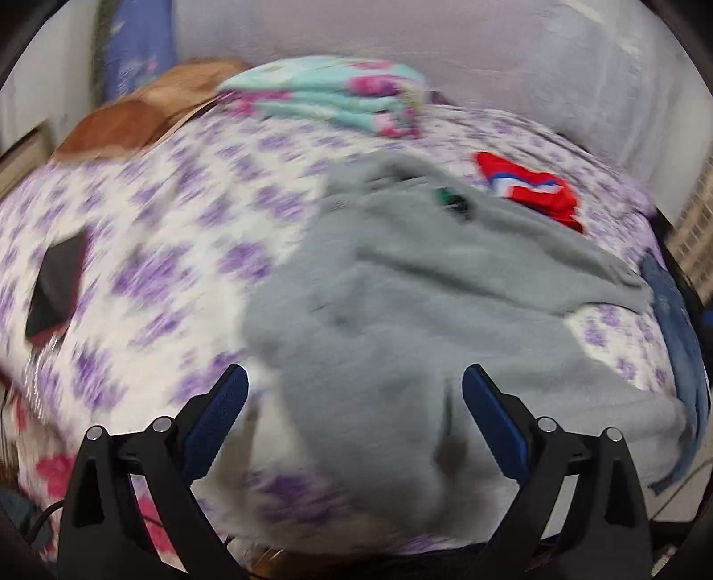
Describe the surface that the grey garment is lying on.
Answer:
It is lying on a bed covered with a white sheet that has a purple floral print.
Which one is less deep in the scene, the floral bed seen at column 156, row 232 or the spot at column 522, row 193?
Answer:
The floral bed seen at column 156, row 232
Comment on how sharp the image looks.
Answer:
The image is somewhat soft and blurry, with little fine detail in the fabrics.
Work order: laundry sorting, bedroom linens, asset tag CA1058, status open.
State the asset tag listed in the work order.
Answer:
CA1058
From this vantage point, how far off is the spot at column 266, row 154, in cm? No need to be exact.
Answer:
32 cm
What's nearer the camera in this picture, the spot at column 266, row 402 or the spot at column 415, row 84?
Answer:
The spot at column 266, row 402
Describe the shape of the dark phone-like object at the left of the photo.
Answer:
Flat and rectangular
